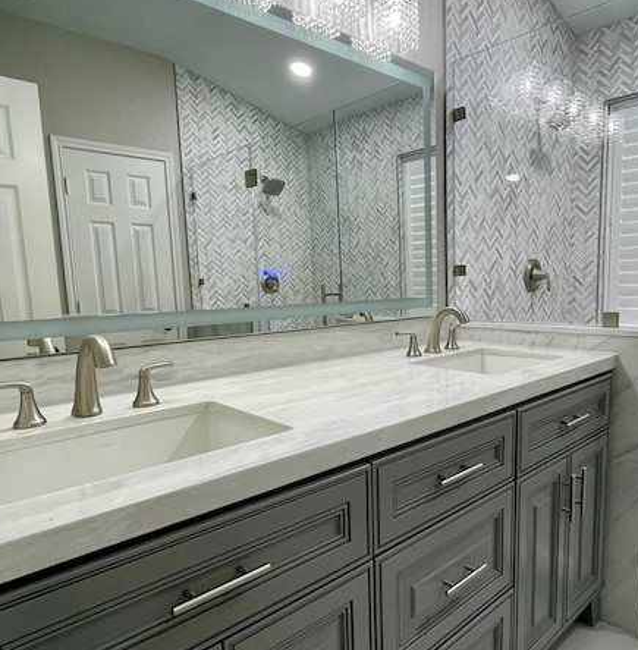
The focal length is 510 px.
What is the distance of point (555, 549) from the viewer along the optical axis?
137 cm

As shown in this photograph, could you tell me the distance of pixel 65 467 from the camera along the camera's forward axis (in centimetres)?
102

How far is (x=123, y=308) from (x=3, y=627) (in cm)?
83

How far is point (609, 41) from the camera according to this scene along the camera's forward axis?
7.63 feet

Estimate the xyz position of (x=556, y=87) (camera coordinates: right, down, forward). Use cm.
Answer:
(110, -109, 233)

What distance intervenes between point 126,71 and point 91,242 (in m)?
0.42

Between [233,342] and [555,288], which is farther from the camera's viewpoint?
[555,288]

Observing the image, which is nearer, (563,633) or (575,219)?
(563,633)

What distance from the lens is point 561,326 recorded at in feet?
5.92

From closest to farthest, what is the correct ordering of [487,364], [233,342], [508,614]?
[508,614], [233,342], [487,364]

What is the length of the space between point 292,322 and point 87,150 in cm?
70

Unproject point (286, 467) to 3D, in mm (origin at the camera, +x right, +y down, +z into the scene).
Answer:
(-46, 216, 774)

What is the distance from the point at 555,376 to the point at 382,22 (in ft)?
4.48

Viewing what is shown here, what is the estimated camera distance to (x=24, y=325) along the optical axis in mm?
1183

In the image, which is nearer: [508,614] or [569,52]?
[508,614]

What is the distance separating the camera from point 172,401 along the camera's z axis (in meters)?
1.20

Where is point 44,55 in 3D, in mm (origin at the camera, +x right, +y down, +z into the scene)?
(-571, -566, 1193)

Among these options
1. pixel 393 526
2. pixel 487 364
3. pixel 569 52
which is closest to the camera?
pixel 393 526

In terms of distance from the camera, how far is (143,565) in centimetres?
65

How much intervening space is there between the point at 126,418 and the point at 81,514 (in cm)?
49

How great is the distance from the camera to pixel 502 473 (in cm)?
117

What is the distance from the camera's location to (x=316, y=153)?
169 centimetres

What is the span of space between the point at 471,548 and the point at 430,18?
1.94m
